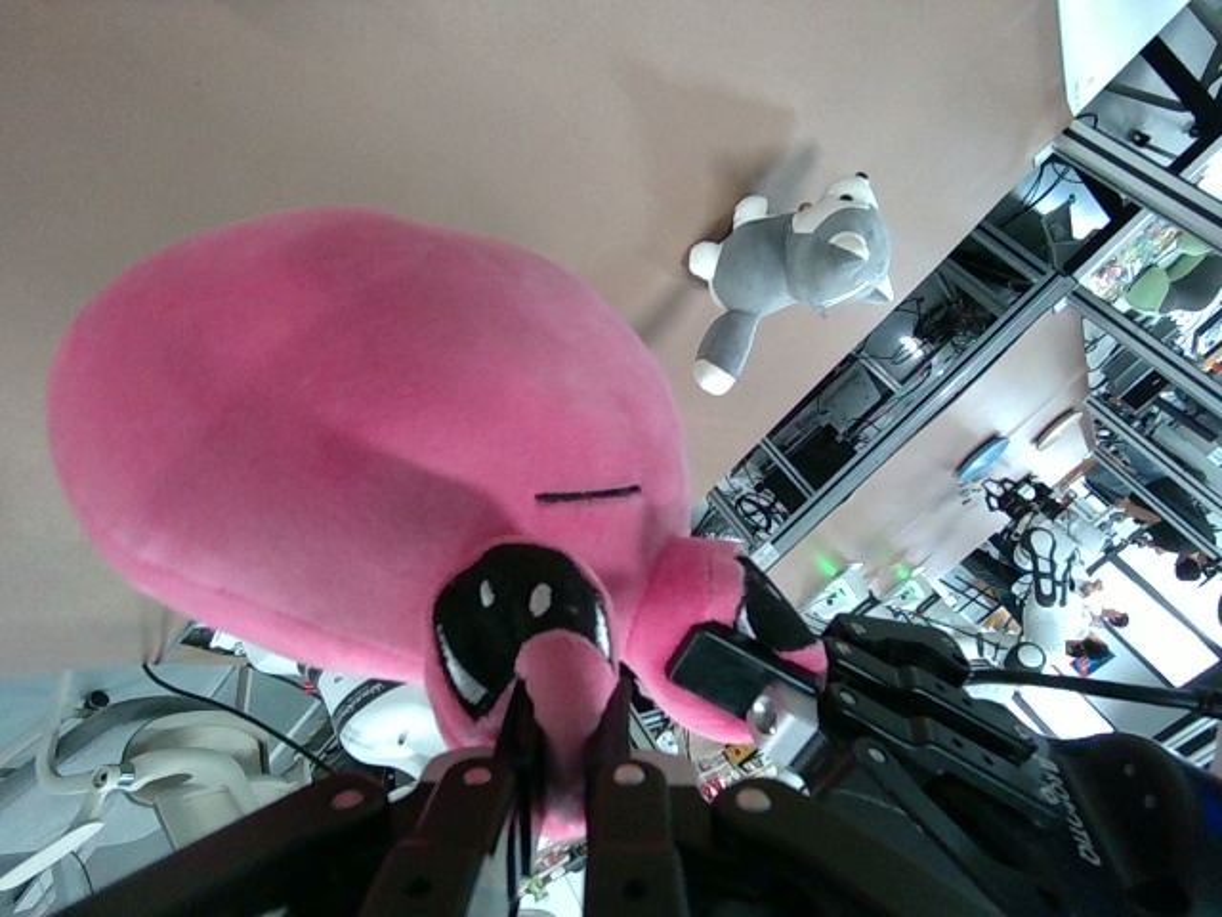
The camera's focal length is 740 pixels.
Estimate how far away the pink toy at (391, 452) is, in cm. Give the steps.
Actual size ≈ 17.9 cm
Edges: (109, 289), (688, 625)
Apparent size = √((688 − 109)² + (625 − 289)²) = 669 px
Distance = focal length × actual size / apparent size = 740 × 17.9 / 669 = 19.8 cm
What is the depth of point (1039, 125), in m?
1.037
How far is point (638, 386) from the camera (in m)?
0.215
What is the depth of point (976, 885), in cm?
16.6
